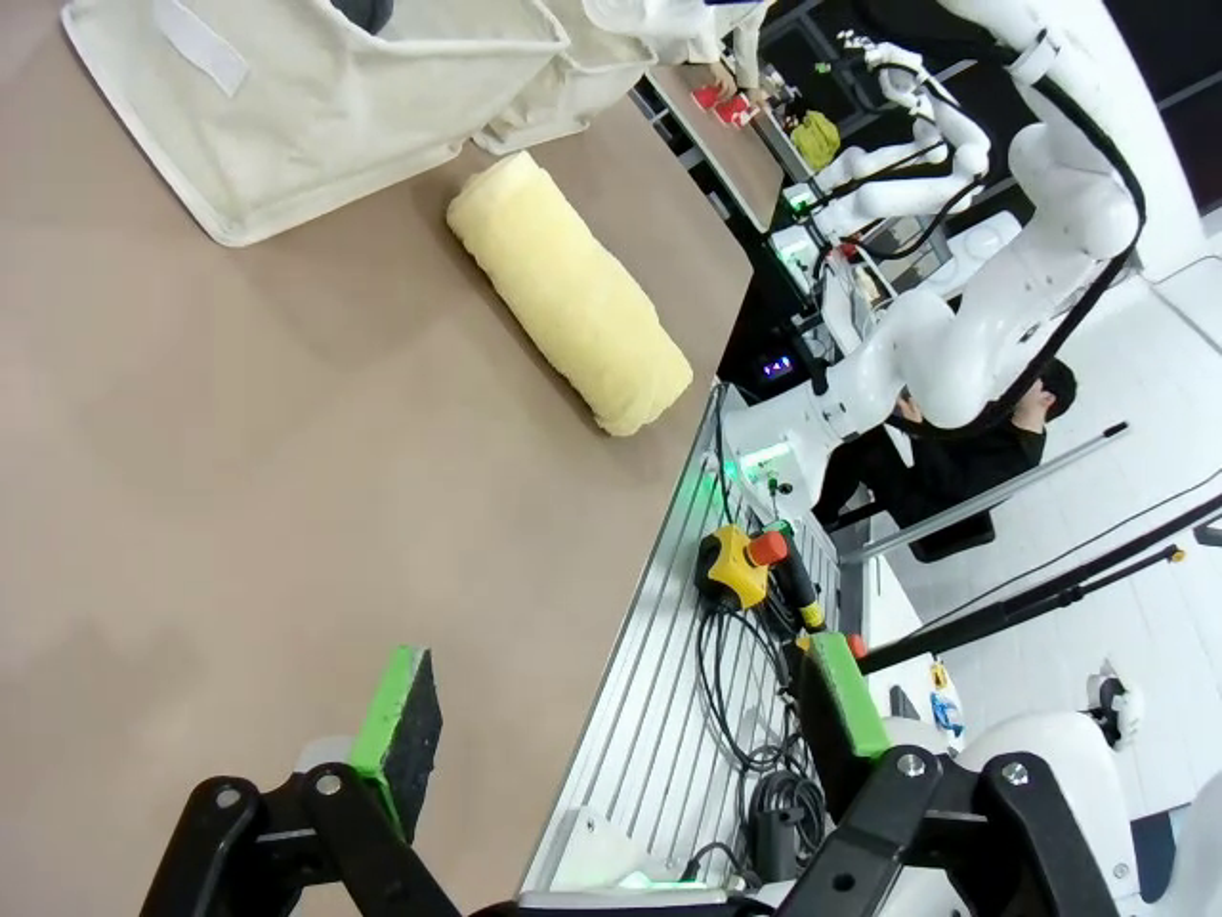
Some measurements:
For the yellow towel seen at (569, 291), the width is 81 mm.
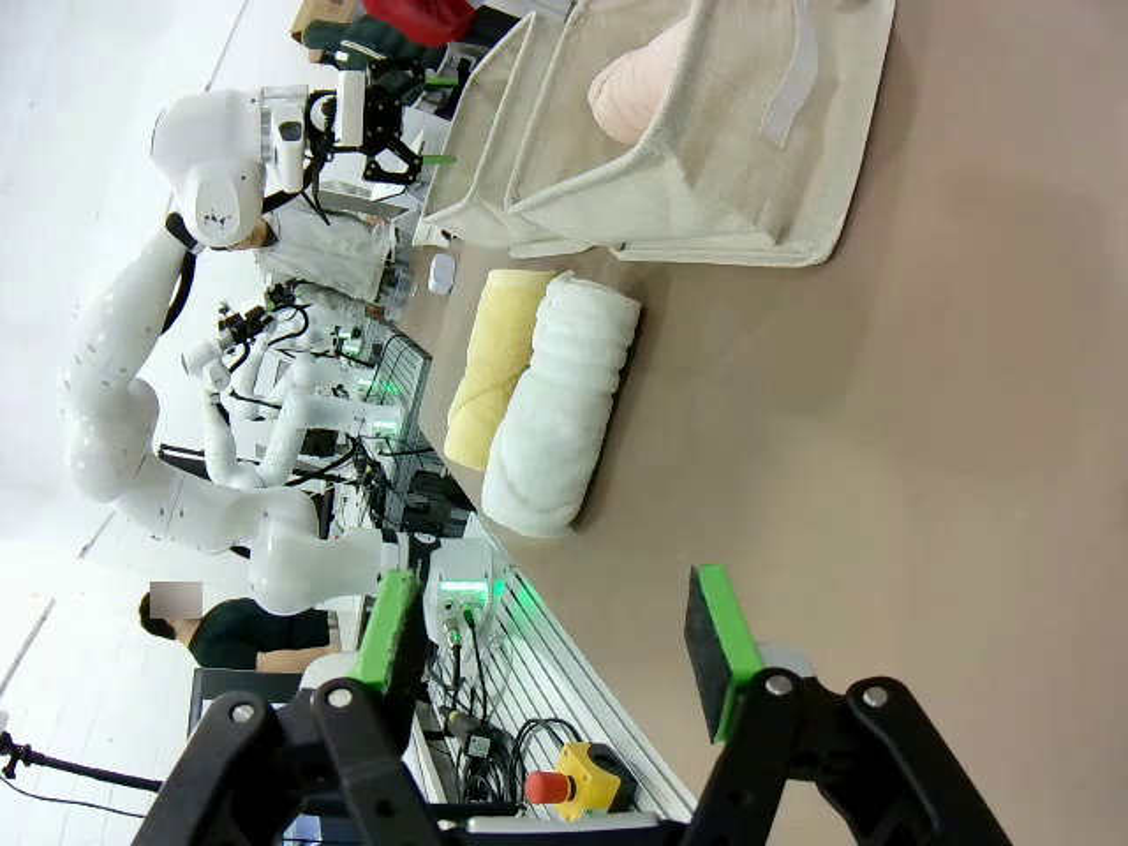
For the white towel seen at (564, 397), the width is 79 mm.
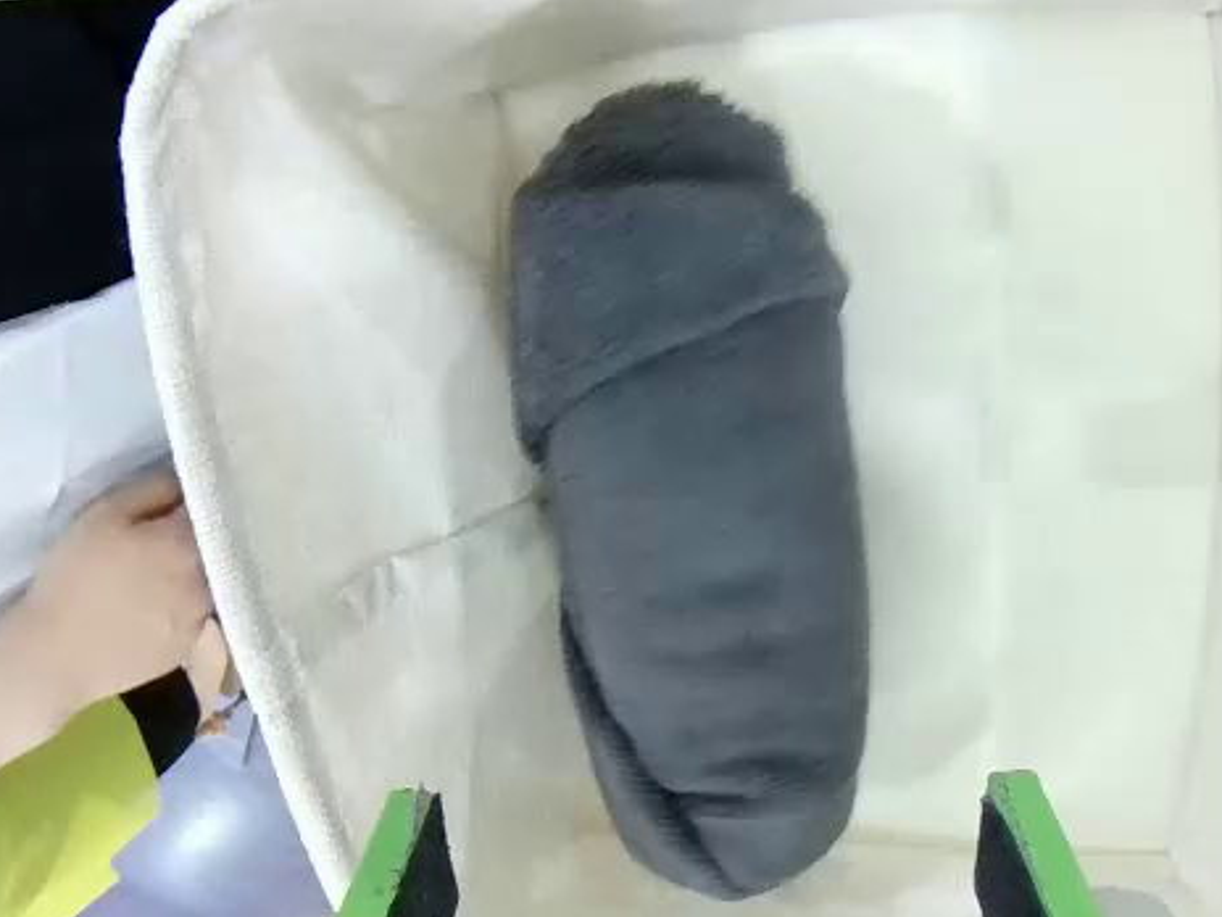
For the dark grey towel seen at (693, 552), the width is 75 mm.
